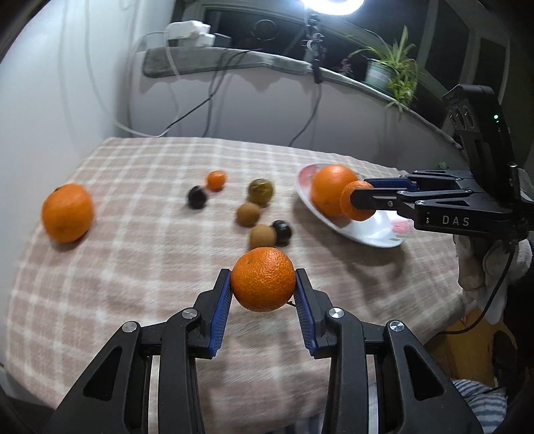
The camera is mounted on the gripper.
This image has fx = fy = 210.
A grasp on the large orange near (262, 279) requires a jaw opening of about 36 millimetres.
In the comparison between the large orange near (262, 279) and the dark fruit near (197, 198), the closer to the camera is the large orange.
